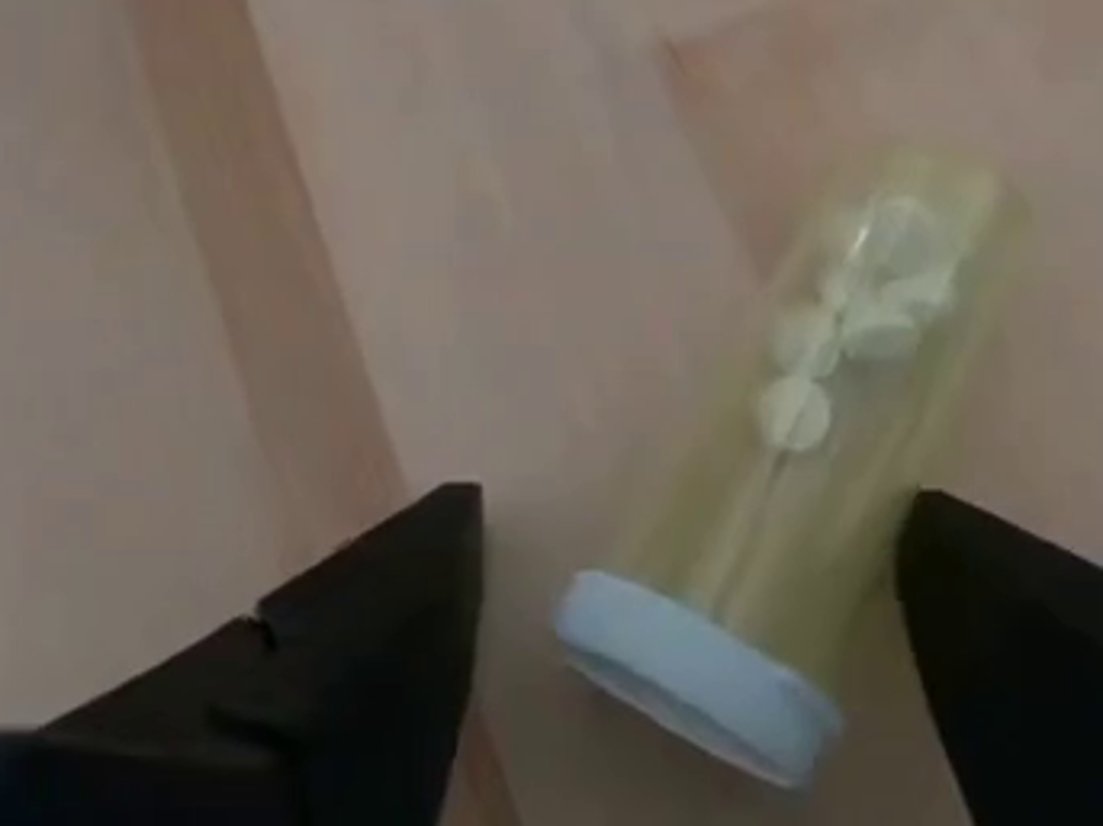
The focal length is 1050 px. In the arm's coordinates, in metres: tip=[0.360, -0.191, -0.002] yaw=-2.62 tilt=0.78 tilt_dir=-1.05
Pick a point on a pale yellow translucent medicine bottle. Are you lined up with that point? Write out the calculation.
Pale yellow translucent medicine bottle: pixel (818, 474)
Where the gripper would land if lowered straight down: (712, 548)
Error right in the picture ≈ 0.011 m
Error up in the picture ≈ 0.007 m
Picture right, in the arm's axes = (cos(yaw), sin(yaw)) = (cos(-2.62), sin(-2.62)) = (-0.867, -0.498)
Picture up, in the arm's axes = (-sin(yaw), cos(yaw)) = (0.498, -0.867)
Move = error right × picture right + error up × picture up = 0.011 × (-0.867, -0.498) + 0.007 × (0.498, -0.867) = (-0.006, -0.012) m
Target = tip + move = (0.360, -0.191) + (-0.006, -0.012) = (0.354, -0.203) m
Length of the move = √((-0.006)² + (-0.012)²) = 0.013 m
Lined up (within 0.02 m)? 0.013 < 0.02, so yes
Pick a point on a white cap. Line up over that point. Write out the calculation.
White cap: pixel (699, 673)
Where the gripper would land if lowered straight down: (712, 548)
Error right in the picture ≈ -0.002 m
Error up in the picture ≈ -0.014 m
Picture right, in the arm's axes = (cos(yaw), sin(yaw)) = (cos(-2.62), sin(-2.62)) = (-0.867, -0.498)
Picture up, in the arm's axes = (-sin(yaw), cos(yaw)) = (0.498, -0.867)
Move = error right × picture right + error up × picture up = -0.002 × (-0.867, -0.498) + (-0.014) × (0.498, -0.867) = (-0.005, 0.013) m
Target = tip + move = (0.360, -0.191) + (-0.005, 0.013) = (0.355, -0.178) m
Length of the move = √((-0.005)² + 0.013²) = 0.014 m
Lined up to begin with (within 0.02 m)? 0.014 < 0.02, so yes
